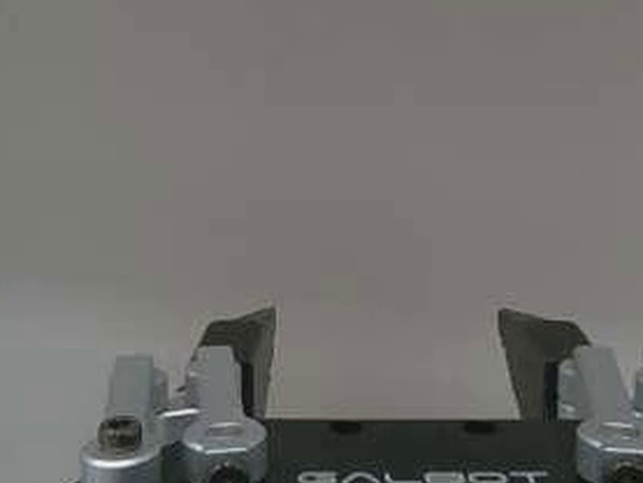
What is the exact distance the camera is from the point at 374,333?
1.589 ft

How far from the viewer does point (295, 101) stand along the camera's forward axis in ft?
1.510

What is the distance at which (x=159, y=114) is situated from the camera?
459mm

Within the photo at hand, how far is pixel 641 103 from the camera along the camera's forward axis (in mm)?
470

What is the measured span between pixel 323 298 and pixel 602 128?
17.2cm

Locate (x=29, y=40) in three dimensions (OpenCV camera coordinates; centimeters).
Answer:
(-14.5, -10.0, 44.6)

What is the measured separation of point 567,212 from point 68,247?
26.0cm

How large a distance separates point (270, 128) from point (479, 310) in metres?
0.146

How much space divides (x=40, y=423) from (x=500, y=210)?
0.265 m

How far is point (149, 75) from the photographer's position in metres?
0.454

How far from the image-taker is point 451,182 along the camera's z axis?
47.4 centimetres

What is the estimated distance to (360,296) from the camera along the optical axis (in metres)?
0.483

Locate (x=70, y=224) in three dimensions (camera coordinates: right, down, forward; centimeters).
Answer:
(-12.8, -1.0, 47.0)

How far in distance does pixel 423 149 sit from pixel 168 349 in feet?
0.546

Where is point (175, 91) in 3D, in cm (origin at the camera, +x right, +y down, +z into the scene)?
(-7.4, -7.6, 45.6)

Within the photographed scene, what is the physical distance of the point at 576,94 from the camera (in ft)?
1.533

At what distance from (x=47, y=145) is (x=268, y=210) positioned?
11.6 cm

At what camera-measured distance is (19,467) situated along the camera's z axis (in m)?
0.491
